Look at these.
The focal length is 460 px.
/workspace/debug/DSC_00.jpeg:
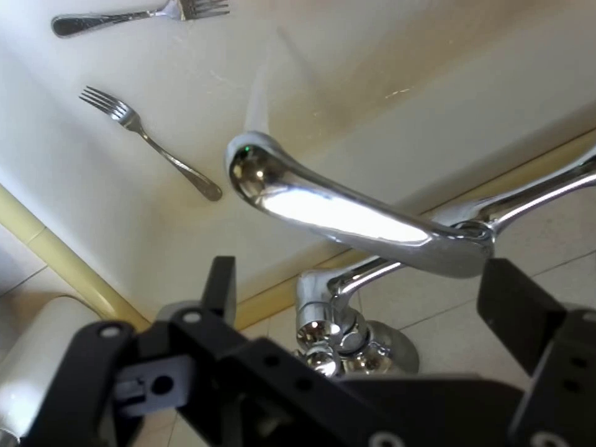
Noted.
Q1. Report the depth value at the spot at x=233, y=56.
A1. ~0.523 metres.

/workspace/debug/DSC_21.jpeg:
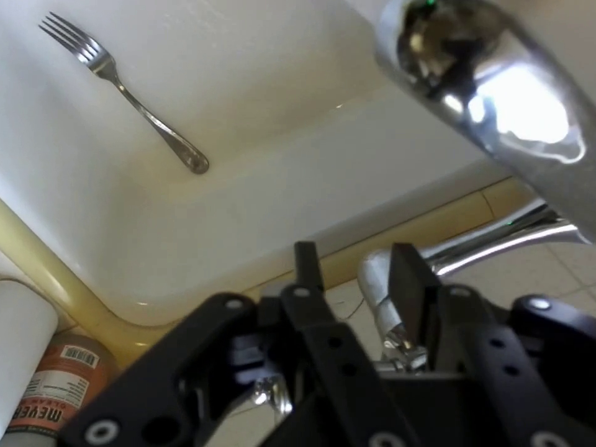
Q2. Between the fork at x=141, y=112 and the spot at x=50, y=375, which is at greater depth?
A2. The fork at x=141, y=112.

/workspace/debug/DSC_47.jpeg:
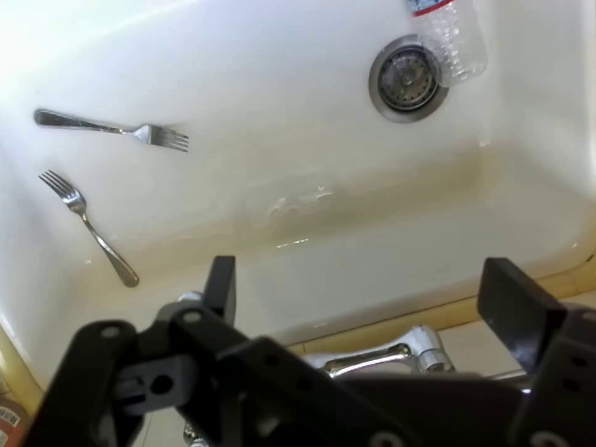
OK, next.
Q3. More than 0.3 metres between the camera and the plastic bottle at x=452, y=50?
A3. Yes.

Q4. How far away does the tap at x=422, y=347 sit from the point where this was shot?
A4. ~0.407 metres.

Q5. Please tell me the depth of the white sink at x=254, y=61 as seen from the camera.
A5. ~0.591 metres.

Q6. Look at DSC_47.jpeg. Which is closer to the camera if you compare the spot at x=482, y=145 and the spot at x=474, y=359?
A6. The spot at x=474, y=359.

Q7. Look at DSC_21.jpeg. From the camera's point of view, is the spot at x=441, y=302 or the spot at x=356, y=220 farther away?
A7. The spot at x=356, y=220.

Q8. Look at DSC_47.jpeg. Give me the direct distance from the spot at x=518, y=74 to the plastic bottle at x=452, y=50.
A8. ~0.084 metres.

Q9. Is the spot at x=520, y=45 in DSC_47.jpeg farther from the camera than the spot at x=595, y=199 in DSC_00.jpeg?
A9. Yes.

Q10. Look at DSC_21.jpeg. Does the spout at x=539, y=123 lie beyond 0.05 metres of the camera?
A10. Yes.

